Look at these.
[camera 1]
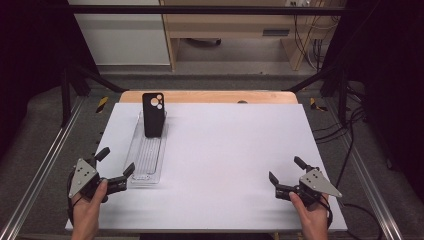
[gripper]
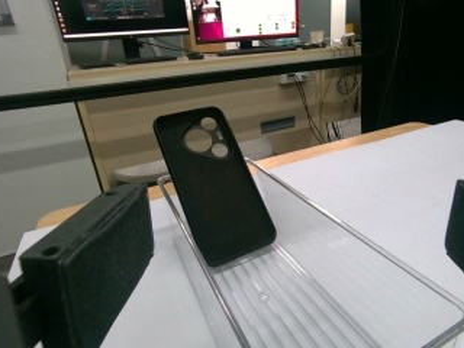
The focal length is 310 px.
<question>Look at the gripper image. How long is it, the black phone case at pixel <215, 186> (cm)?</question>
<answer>Roughly 16.5 cm</answer>
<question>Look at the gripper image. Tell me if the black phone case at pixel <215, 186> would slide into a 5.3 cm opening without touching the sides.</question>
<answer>No</answer>
